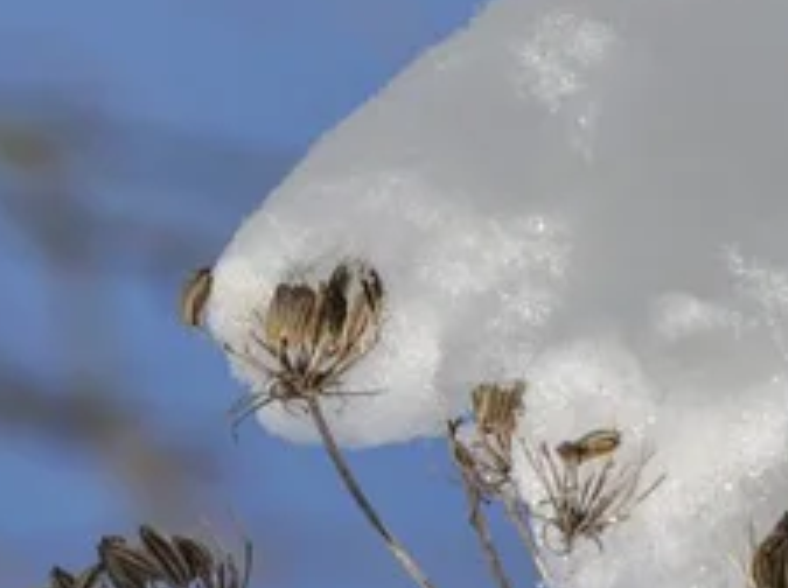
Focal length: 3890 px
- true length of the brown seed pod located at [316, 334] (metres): 0.013
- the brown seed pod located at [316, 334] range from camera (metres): 0.247
